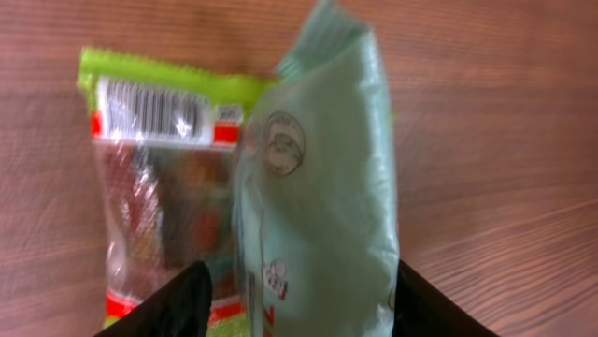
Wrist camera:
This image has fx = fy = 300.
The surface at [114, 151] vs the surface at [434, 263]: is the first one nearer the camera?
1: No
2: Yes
2

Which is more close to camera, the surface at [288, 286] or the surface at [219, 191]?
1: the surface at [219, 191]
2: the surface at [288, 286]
2

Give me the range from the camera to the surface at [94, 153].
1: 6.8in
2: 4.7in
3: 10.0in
2

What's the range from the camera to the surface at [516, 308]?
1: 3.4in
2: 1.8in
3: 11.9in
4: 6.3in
3

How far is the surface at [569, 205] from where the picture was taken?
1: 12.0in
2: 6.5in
1

